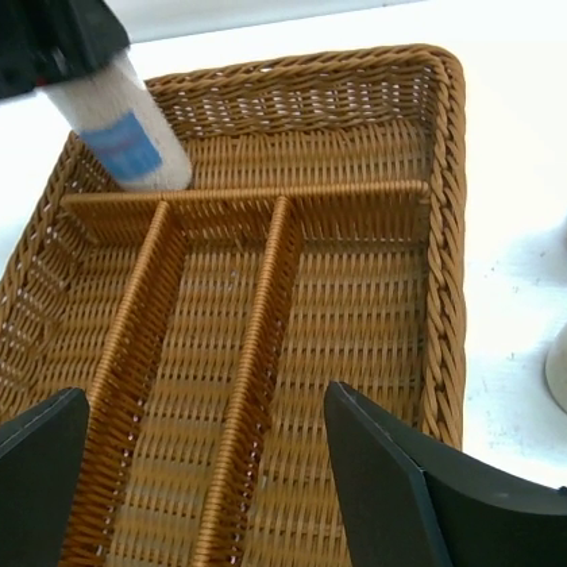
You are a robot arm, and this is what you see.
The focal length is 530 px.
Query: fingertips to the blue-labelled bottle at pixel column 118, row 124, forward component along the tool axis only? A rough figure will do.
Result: 9 inches
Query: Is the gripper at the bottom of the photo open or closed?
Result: It is open.
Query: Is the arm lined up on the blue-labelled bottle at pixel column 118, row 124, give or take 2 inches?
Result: no
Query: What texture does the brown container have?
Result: It has a woven wicker texture, with a braided rim.
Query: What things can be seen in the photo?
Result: A divided wicker basket, a white object with a blue patch, a dark object above it, a pale rounded object at the right edge, a white surface and the gripper's fingers.
